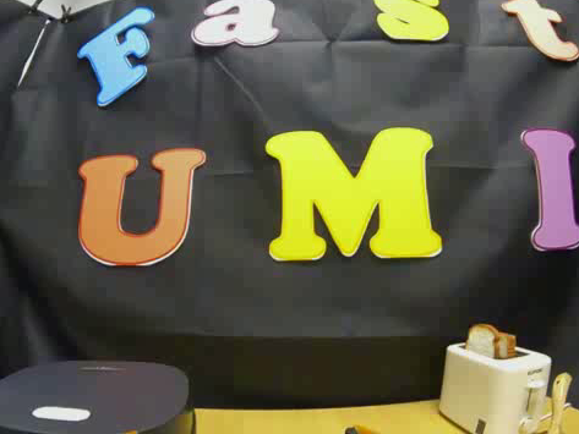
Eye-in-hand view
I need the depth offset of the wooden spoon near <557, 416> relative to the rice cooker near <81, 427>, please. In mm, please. Estimated 84mm.
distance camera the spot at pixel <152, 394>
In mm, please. Approximately 316mm.
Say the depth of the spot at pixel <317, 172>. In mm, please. Looks like 758mm.
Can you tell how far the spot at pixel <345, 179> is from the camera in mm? Around 745mm.
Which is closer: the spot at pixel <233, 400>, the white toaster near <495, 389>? The white toaster near <495, 389> is nearer.
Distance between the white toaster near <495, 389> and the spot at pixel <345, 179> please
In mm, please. The distance is about 500mm.
